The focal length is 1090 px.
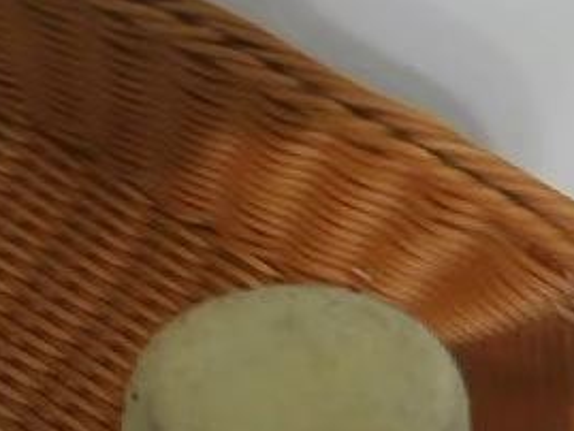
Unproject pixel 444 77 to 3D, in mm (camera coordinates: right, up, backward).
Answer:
(49, 43, -345)

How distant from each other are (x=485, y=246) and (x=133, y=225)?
0.343 feet

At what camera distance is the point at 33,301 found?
1.038ft

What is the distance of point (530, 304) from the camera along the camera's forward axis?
28.3 cm

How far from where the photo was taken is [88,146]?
32.5cm

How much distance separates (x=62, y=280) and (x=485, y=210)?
0.125 metres

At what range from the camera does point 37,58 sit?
0.302 m

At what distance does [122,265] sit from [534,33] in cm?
14.8

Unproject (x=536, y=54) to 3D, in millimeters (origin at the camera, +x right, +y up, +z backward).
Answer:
(78, 50, -347)

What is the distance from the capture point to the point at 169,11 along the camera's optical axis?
0.866 feet

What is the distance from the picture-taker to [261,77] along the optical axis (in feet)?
0.867

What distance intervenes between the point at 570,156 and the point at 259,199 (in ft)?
0.333

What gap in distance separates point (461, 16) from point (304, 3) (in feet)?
0.164

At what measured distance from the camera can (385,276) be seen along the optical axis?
31.0 cm

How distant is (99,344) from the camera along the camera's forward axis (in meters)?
0.313

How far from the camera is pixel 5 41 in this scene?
303mm

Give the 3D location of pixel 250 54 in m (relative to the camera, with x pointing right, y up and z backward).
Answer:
(-0.009, 0.038, -0.262)

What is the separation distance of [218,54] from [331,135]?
0.034 m
